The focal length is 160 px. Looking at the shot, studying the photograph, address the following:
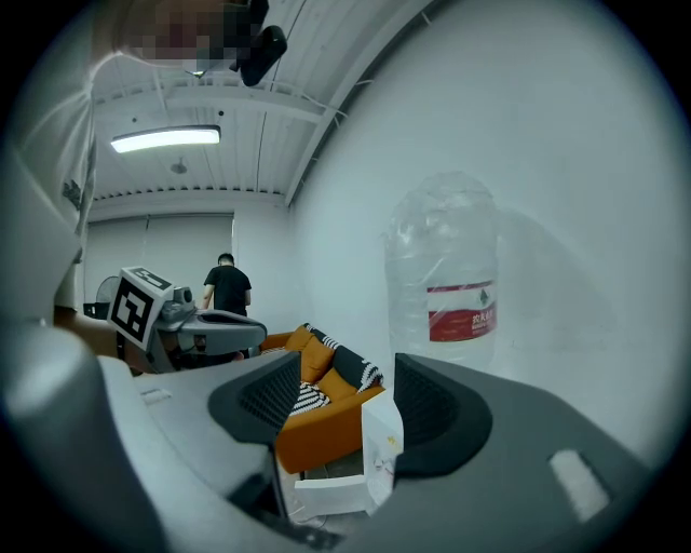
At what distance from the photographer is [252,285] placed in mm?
2469

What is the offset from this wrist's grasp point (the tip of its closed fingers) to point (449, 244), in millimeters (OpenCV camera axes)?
(191, -107, 160)

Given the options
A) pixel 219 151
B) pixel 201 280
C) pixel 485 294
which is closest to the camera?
pixel 485 294

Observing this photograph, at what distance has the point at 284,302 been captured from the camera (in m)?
2.660

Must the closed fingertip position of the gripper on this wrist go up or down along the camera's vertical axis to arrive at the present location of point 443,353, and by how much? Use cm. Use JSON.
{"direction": "down", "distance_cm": 9.6}

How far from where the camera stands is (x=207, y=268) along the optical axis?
2322 mm

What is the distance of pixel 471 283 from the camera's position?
254mm

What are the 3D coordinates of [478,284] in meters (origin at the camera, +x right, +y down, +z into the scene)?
(0.241, 0.019, 0.254)

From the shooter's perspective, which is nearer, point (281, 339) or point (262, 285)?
point (281, 339)

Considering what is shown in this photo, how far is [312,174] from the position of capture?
6.519ft

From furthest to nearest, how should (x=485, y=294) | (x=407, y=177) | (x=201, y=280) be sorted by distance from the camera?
(x=201, y=280)
(x=407, y=177)
(x=485, y=294)

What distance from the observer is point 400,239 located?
1.062 ft

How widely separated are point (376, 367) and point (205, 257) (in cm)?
311.8

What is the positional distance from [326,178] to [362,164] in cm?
65.6

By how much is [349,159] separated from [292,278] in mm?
2115

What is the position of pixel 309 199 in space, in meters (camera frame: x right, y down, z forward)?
(-0.523, -1.013, 2.055)

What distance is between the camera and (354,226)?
1166 millimetres

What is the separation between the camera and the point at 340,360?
1.204 m

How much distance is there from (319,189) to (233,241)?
1769 mm

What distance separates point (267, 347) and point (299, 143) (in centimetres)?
264.2

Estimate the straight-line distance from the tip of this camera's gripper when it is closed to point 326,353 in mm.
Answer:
1362

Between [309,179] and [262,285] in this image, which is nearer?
[309,179]

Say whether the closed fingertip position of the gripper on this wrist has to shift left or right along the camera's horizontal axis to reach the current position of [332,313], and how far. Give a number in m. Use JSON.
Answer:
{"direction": "left", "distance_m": 0.147}

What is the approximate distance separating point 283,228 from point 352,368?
260.3cm

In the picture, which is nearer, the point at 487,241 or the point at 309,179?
the point at 487,241

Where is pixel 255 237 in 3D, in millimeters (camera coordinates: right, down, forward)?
(-1606, -648, 2572)

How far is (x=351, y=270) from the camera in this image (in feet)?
4.010
